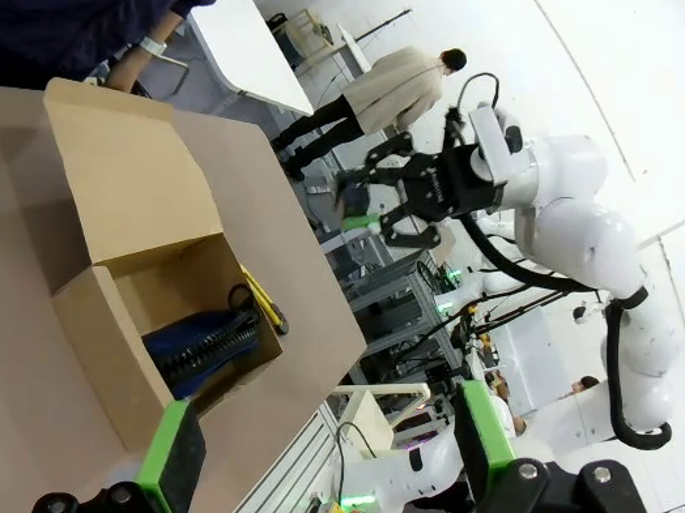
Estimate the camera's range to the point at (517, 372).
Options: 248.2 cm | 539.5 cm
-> 248.2 cm
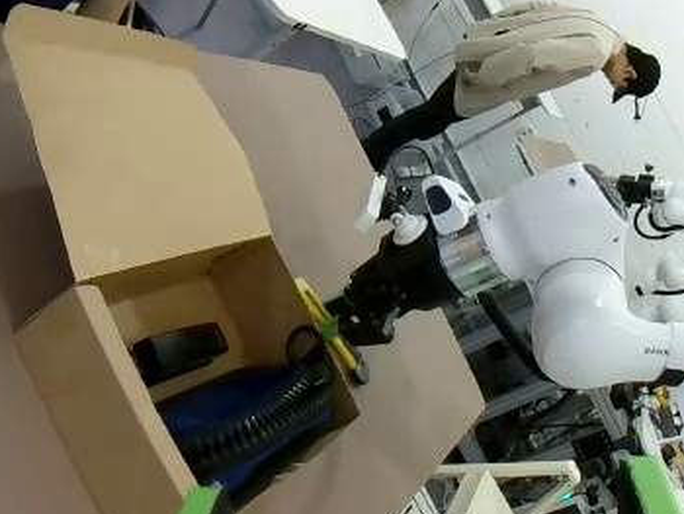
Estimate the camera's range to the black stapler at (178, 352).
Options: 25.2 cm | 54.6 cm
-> 54.6 cm
